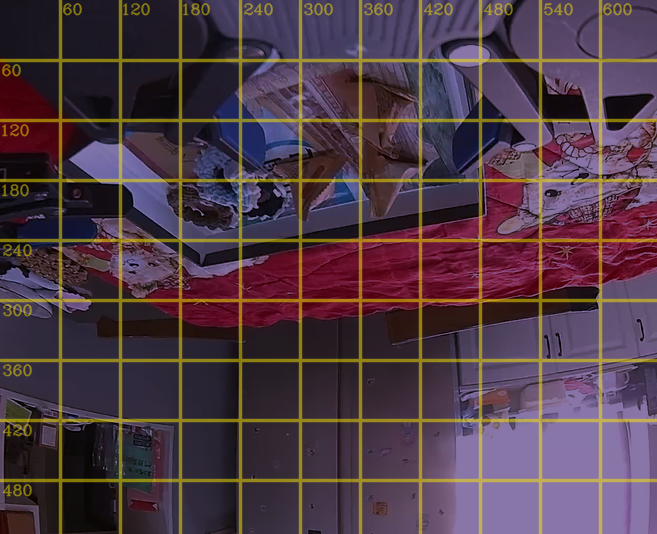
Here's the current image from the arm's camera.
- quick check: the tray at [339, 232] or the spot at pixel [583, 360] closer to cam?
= tray at [339, 232]
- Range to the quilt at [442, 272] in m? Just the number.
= 0.504
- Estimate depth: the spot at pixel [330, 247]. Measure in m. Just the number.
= 0.462
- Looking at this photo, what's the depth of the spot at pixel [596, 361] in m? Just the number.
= 1.416
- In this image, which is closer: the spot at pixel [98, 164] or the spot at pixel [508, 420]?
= spot at pixel [98, 164]
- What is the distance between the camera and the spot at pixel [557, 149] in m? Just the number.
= 0.287
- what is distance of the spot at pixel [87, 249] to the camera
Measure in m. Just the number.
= 0.483
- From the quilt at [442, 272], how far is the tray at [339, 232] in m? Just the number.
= 0.198
